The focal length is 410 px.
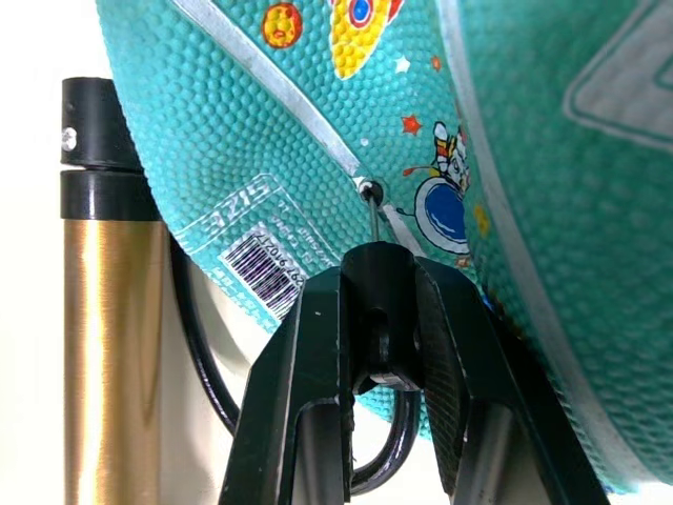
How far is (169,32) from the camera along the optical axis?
0.083m

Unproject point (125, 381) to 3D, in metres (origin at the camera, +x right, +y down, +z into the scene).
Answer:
(-0.071, 0.044, 0.138)

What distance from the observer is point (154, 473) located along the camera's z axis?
15.2 centimetres

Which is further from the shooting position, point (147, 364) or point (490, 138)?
point (147, 364)

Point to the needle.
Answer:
(372,218)

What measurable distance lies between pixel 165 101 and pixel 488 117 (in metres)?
0.068

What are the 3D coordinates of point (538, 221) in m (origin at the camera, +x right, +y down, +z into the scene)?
(0.030, -0.004, 0.061)

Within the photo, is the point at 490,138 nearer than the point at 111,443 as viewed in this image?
Yes

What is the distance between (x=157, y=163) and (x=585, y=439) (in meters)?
0.105

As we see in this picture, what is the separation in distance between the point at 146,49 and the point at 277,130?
32mm

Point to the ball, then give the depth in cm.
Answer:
(525, 125), 5.9 cm

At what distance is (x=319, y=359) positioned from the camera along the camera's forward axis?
0.209 ft

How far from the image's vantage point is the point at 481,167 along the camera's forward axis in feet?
0.214

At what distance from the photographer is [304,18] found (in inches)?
3.57

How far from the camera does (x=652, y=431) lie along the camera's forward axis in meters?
0.064

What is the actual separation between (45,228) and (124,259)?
0.046 metres

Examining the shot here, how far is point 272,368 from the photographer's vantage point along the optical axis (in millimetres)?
65

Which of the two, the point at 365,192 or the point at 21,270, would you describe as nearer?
the point at 365,192

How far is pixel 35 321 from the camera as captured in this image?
0.152 m
